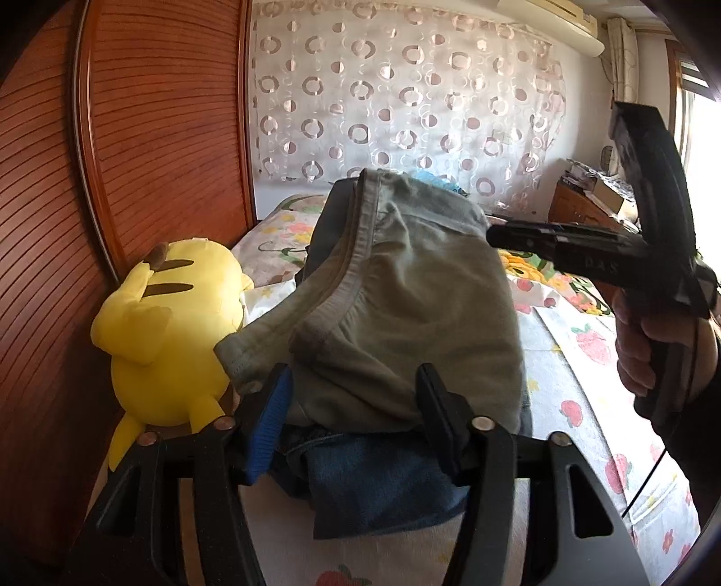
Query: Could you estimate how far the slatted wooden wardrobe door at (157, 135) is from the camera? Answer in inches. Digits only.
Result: 17.1
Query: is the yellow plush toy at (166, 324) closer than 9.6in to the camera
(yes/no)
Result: no
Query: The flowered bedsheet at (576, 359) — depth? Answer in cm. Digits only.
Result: 25.1
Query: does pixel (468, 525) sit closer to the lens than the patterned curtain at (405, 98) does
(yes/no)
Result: yes
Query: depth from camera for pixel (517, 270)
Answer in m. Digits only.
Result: 0.897
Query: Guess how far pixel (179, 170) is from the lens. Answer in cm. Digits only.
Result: 55.3
